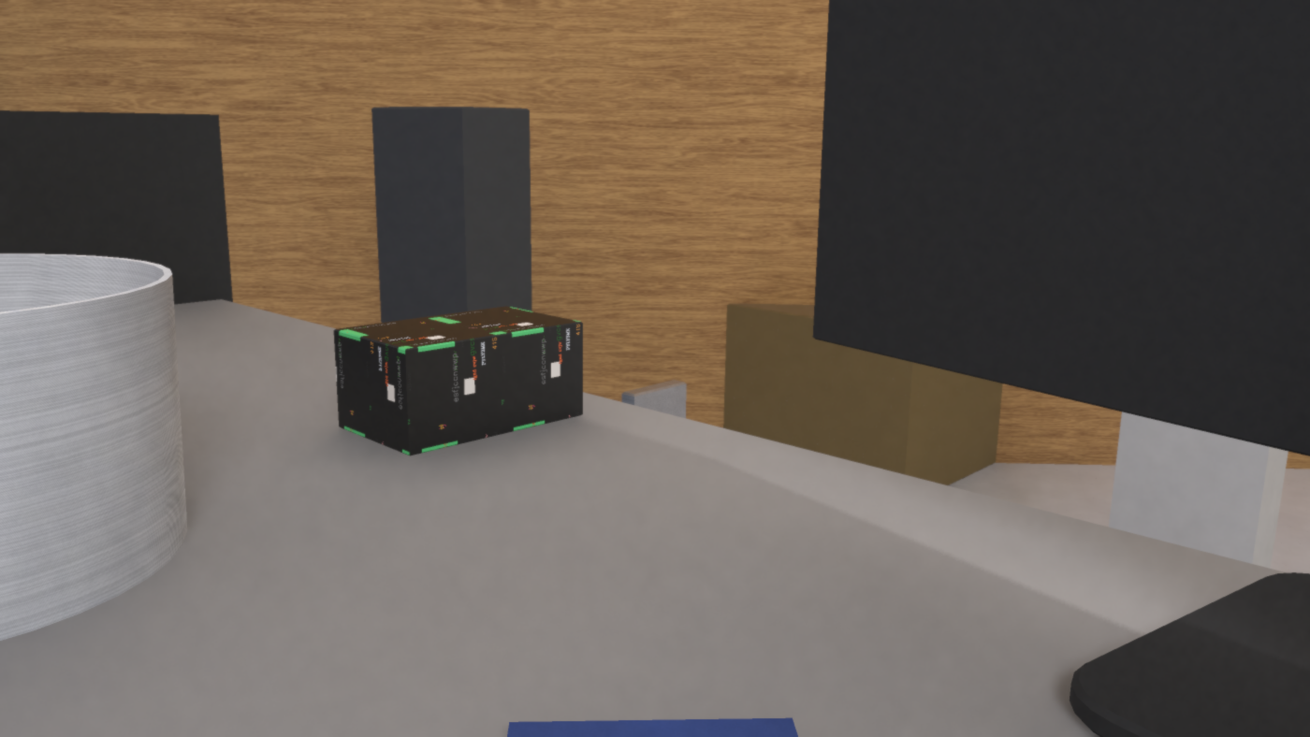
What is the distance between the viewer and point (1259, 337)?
1.128 feet

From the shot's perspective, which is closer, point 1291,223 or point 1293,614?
point 1291,223

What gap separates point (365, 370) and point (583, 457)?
0.444 feet

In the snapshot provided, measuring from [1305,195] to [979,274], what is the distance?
0.410 feet

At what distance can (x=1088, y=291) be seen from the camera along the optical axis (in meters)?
0.392

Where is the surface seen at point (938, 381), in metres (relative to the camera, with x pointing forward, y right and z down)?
(2.730, 0.732, 0.033)

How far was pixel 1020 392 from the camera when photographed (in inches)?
119.54

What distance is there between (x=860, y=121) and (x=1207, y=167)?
0.520 ft

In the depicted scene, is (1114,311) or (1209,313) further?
(1114,311)

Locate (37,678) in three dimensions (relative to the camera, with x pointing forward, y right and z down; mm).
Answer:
(345, -202, 101)

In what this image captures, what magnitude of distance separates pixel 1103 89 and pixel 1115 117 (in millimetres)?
11

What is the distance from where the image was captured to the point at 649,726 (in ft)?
1.020

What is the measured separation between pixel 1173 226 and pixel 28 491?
1.334 ft

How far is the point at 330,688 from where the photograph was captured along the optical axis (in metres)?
0.341

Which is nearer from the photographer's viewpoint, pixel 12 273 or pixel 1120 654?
pixel 1120 654

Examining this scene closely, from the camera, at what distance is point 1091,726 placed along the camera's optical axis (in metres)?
0.320

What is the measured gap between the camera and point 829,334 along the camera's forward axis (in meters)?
0.504

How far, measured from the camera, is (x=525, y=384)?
0.631 m

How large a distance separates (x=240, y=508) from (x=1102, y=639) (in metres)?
0.378

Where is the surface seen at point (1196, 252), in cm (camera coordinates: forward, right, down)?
(35.7, 18.3, -3.9)

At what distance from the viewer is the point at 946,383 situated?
9.081 ft

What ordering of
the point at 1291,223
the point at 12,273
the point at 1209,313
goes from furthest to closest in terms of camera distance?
the point at 12,273 > the point at 1209,313 > the point at 1291,223

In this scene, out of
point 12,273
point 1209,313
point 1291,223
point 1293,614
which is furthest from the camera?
point 12,273
